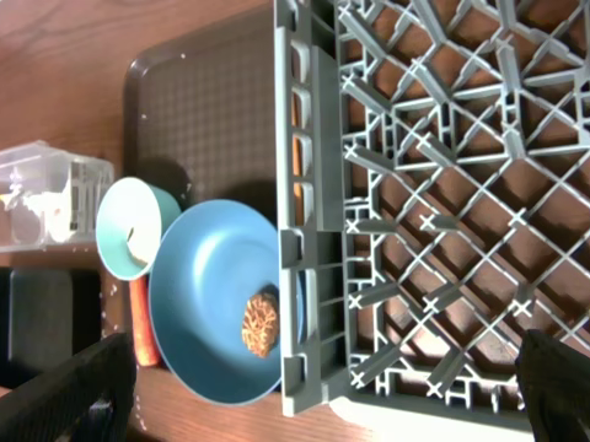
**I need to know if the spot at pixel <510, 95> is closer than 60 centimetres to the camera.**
yes

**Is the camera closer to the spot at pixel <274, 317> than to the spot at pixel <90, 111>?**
yes

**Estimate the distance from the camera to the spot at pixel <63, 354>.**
I'd estimate 62.2 centimetres.

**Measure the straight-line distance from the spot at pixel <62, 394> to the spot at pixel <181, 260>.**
Around 39.8 centimetres.

